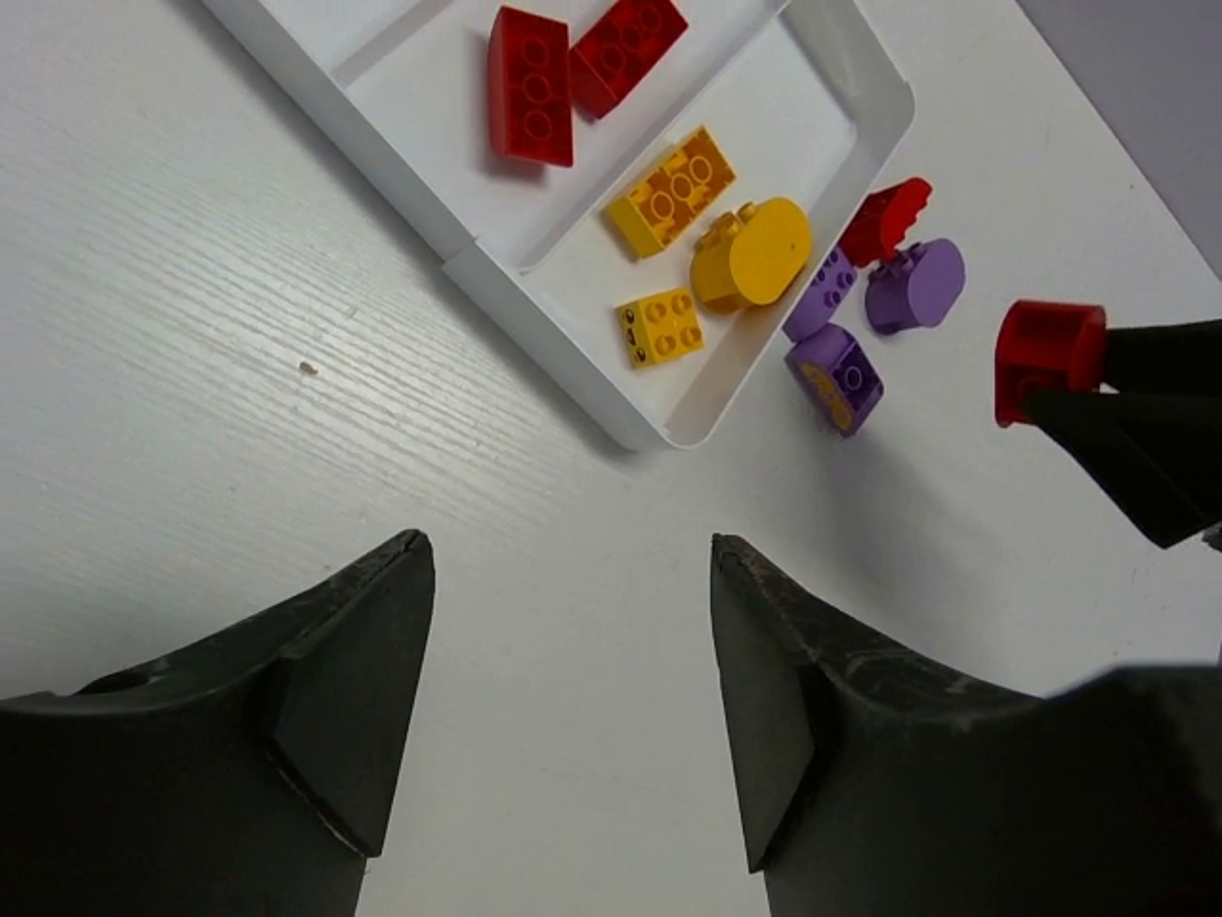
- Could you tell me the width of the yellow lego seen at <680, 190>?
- 30mm
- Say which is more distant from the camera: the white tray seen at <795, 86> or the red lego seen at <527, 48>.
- the white tray
